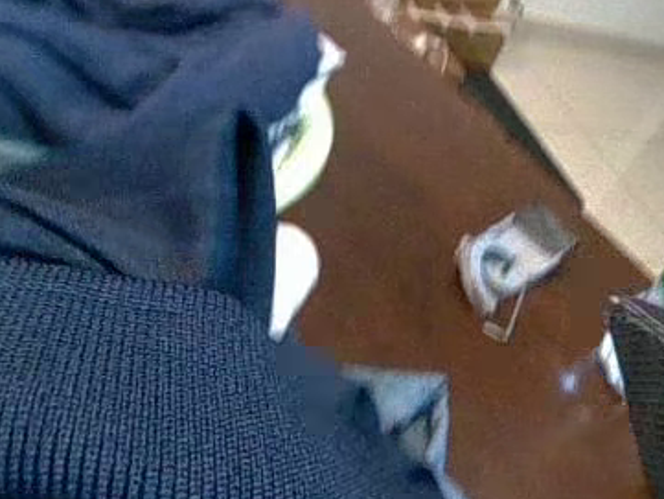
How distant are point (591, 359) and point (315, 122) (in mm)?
215

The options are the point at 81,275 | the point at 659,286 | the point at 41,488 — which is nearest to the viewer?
the point at 41,488

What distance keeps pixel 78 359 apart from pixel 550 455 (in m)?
0.355

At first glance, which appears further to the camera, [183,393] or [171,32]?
[171,32]

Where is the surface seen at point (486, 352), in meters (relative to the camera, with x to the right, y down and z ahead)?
(0.088, 0.058, 0.427)

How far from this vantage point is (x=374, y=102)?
58.8 cm

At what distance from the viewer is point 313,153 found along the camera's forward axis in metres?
0.371

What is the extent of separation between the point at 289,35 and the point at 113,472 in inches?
13.86

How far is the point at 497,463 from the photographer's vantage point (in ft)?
1.240

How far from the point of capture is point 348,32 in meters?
0.662

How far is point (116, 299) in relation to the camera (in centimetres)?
8.7

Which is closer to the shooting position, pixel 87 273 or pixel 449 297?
pixel 87 273

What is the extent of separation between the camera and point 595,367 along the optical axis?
438 millimetres

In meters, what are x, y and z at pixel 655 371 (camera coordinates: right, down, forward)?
(0.042, 0.016, 0.096)

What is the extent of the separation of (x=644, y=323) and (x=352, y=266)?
1.144 ft

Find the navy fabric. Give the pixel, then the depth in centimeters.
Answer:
(205, 431), 7.5 centimeters

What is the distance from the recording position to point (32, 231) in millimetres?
102

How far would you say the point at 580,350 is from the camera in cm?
44.6
